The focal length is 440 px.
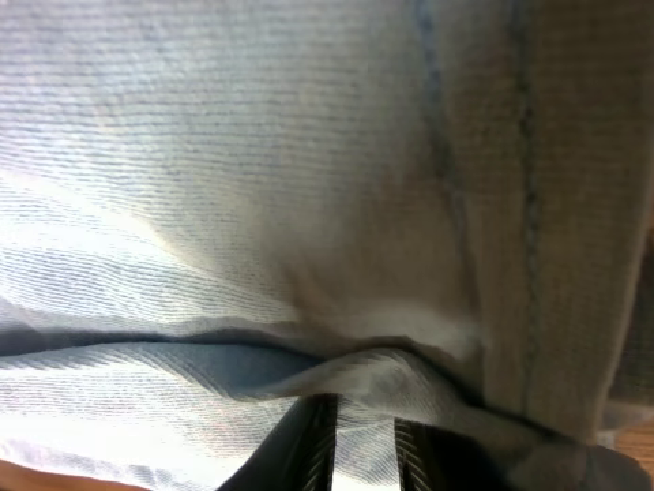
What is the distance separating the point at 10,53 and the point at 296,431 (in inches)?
2.60

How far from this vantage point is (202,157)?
63 mm

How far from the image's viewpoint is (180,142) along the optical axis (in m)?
0.063

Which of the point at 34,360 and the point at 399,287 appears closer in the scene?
the point at 399,287

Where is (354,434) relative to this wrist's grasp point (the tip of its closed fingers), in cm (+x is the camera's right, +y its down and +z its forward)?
(-0.1, 0.8, 0.5)

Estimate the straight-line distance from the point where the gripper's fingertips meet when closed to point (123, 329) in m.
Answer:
0.056

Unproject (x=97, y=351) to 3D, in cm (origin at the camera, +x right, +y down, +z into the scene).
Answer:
(-5.5, 2.5, 11.1)

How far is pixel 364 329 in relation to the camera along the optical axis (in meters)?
0.079

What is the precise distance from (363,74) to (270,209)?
0.080 ft

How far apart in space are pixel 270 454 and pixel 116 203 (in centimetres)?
4.6

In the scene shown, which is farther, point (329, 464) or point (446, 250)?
point (329, 464)

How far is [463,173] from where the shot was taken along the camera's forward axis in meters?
0.053

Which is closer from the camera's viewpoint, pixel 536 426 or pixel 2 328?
pixel 536 426

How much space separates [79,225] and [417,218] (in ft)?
0.204

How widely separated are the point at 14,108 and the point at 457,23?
0.204 ft

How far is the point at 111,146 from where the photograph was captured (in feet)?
0.218

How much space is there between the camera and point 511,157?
5.0 cm

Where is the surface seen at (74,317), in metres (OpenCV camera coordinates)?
(-0.057, 0.016, 0.104)

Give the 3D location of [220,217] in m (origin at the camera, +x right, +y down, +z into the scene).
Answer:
(-0.016, -0.004, 0.069)

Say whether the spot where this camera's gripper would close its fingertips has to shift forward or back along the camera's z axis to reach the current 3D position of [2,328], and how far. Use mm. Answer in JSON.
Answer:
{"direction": "forward", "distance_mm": 26}

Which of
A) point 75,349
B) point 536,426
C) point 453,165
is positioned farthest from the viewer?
point 75,349

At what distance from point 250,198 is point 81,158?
27 mm

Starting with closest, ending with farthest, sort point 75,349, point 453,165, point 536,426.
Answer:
point 453,165
point 536,426
point 75,349

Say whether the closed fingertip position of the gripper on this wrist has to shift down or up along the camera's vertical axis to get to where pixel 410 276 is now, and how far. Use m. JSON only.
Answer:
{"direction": "up", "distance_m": 0.030}

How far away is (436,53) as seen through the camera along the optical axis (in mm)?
46

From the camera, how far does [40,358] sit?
121mm

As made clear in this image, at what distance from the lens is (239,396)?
0.095 meters
